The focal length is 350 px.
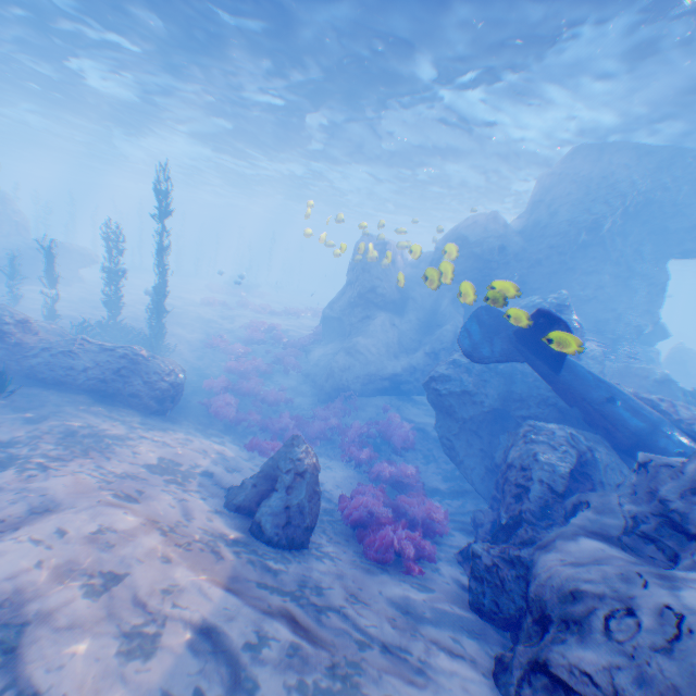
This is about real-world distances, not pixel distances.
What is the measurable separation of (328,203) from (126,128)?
78.7 ft

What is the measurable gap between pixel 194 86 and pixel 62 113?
1717 cm

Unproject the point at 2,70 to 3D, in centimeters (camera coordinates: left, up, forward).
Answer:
(2073, 1668, 2089)

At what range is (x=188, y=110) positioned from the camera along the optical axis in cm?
2219

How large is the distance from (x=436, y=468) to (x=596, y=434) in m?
5.41

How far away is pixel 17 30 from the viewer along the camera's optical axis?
16.1 m

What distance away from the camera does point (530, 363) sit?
1001 centimetres

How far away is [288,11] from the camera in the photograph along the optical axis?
11.8m

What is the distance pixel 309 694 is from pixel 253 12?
1766 cm

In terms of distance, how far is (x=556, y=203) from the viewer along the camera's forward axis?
1712 centimetres

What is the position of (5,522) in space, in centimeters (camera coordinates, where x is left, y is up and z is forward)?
(435, -222, 443)

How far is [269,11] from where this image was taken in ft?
39.3

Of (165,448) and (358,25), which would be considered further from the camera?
(358,25)

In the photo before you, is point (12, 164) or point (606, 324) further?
point (12, 164)

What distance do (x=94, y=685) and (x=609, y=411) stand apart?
1093cm

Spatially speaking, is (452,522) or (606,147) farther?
(606,147)

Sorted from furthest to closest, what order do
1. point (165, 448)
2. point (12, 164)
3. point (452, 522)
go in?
point (12, 164), point (452, 522), point (165, 448)

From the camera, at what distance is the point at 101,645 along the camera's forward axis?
3158 millimetres

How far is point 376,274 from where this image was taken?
1767 cm

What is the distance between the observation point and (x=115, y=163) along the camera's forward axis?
44156mm

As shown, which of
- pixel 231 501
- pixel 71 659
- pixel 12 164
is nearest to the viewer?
pixel 71 659

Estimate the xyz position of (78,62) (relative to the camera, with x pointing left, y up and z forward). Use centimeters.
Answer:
(1408, 1493, 1820)

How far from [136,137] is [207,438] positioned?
3204 cm
